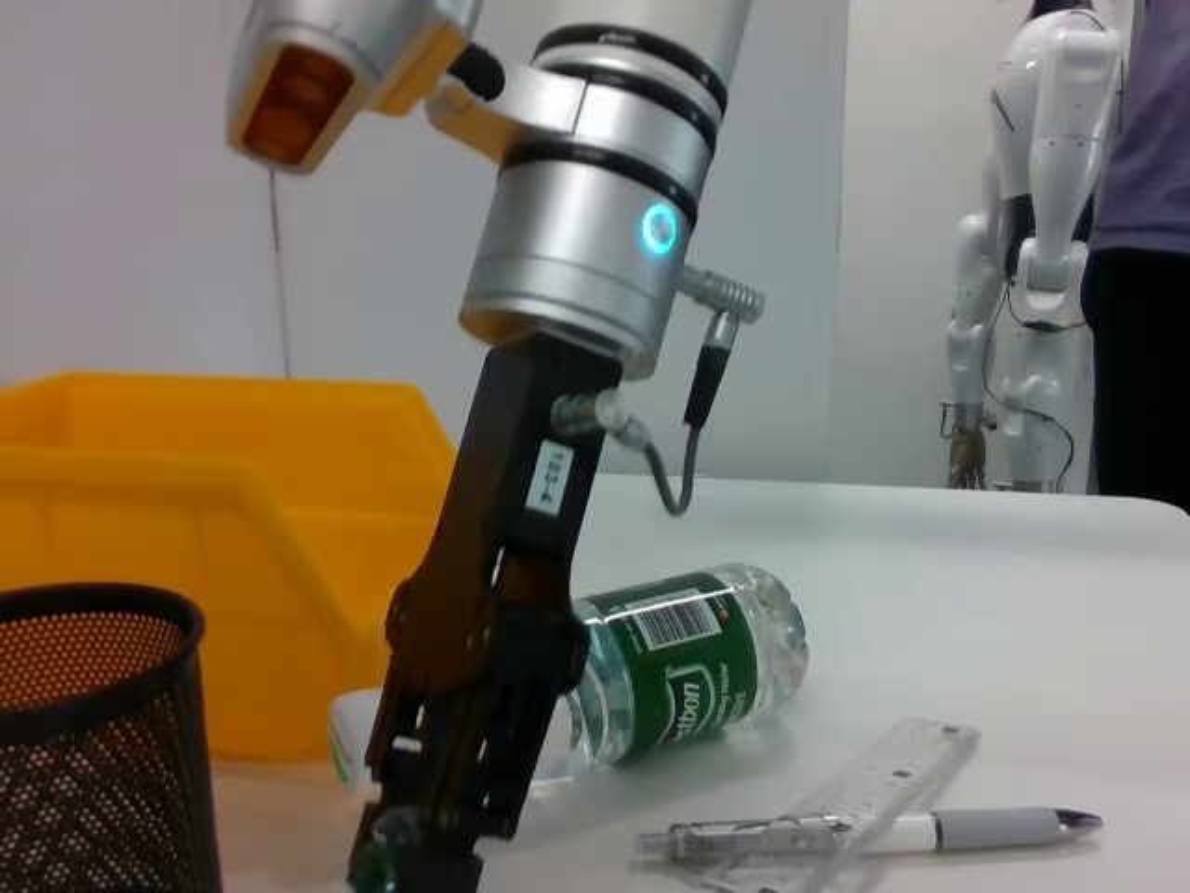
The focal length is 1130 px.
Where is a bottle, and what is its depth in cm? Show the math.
Pixel: (679, 672)
Opposite edges: (641, 587), (679, 740)
Apparent size = sqrt((679 - 641)^2 + (740 - 587)^2) = 158 px
True size ≈ 5.7 cm
Depth = focal length * true size / apparent size = 1130 * 5.7 / 158 = 40.8 cm
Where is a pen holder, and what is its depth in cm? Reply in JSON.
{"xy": [93, 746], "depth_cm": 25.8}
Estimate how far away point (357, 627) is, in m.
0.40
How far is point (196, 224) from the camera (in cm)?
70.9
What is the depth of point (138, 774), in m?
0.27
